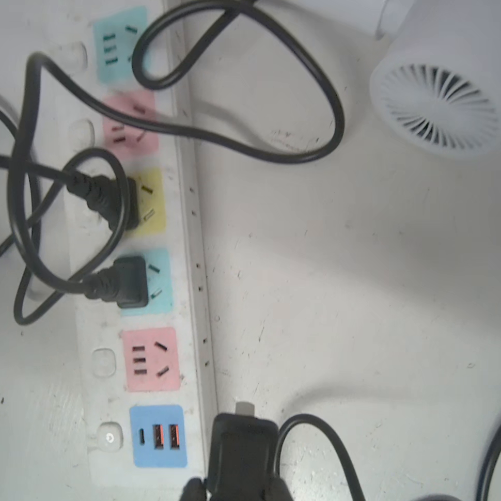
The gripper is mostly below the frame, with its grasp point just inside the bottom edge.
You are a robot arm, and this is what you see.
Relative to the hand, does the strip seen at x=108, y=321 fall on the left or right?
Easy: left.

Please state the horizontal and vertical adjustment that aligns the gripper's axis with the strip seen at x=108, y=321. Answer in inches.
The gripper should go 2.6 in left and 0.8 in down.

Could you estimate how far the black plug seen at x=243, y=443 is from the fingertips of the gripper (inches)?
Around 0.5 in, I'd say.

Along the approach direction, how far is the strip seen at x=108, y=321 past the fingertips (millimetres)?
Looks like 117 mm.

